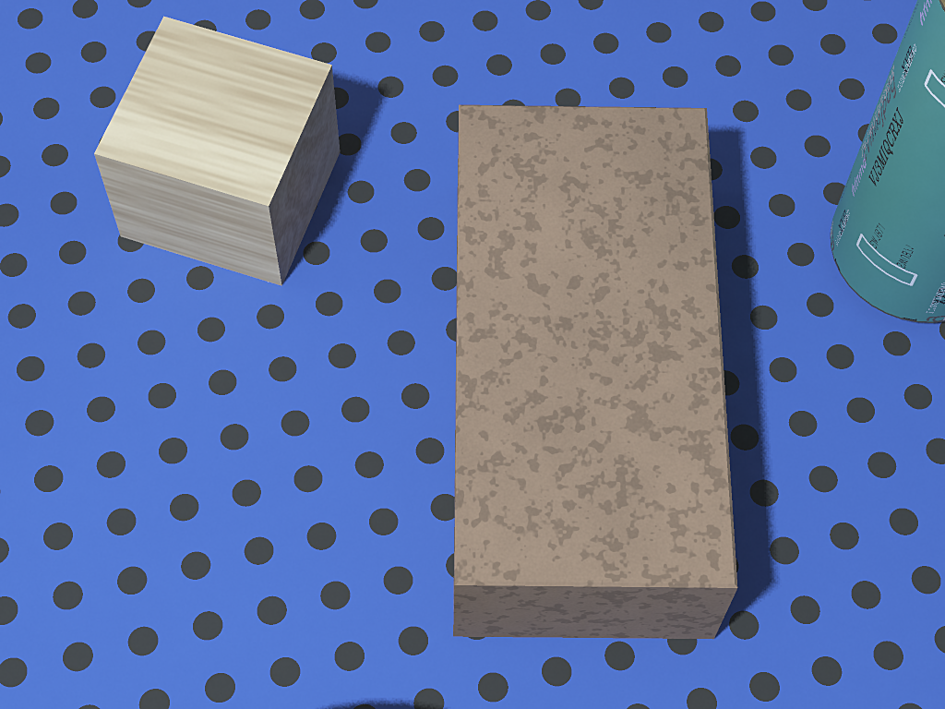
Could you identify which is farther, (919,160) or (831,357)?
(831,357)

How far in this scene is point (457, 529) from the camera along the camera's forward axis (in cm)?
45.0

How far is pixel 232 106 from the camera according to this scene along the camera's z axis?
503 mm

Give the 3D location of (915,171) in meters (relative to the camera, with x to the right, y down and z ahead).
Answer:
(0.115, -0.048, 0.465)

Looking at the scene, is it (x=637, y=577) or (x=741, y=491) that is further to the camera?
(x=741, y=491)

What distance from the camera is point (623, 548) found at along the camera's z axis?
0.45m

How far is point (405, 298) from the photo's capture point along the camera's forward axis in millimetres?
529

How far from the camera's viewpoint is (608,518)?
17.78 inches

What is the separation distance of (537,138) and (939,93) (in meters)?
0.12

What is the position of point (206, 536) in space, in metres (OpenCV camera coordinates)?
(-0.074, 0.051, 0.495)

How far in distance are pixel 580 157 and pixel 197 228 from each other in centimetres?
11.2

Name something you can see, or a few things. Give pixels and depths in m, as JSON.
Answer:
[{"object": "block", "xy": [221, 150], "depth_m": 0.496}]

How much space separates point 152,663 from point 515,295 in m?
0.14

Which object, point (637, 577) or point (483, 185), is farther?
point (483, 185)

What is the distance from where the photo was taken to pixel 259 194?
49.0cm

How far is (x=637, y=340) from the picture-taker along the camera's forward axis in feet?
1.55

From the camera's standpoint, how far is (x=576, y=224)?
48.9 cm

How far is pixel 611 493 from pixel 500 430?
0.03m
